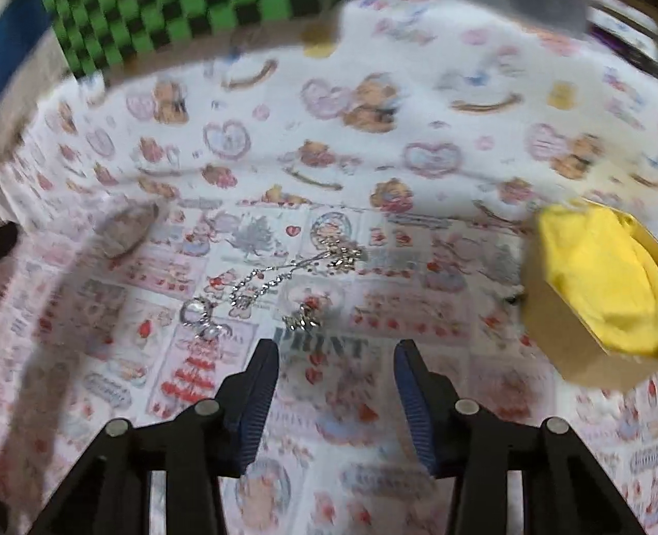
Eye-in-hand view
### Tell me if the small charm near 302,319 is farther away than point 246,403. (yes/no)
Yes.

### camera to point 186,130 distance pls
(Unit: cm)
19.0

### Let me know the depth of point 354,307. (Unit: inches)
7.2

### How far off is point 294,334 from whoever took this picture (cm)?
17.6

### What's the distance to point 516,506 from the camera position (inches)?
4.0

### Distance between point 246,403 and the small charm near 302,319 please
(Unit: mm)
99

